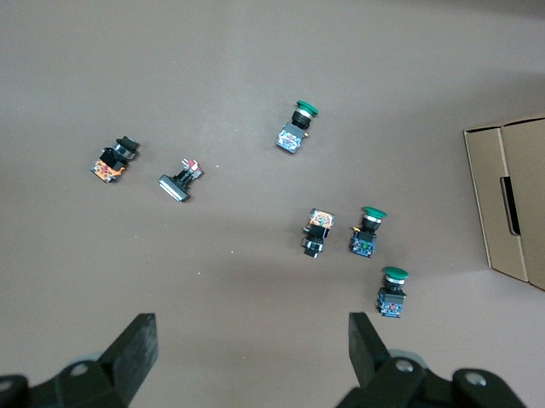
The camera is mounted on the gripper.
The difference in camera distance, the spot at pixel (30, 302) minus the spot at pixel (372, 357), is 44.8 centimeters.
The distance of the spot at pixel (30, 302) from the spot at pixel (345, 235) is about 55.2 centimeters.
The distance between the lens and the spot at pixel (73, 335) is 56.9 centimeters.
The distance from the camera to the spot at pixel (345, 235) is 55.3 centimeters.
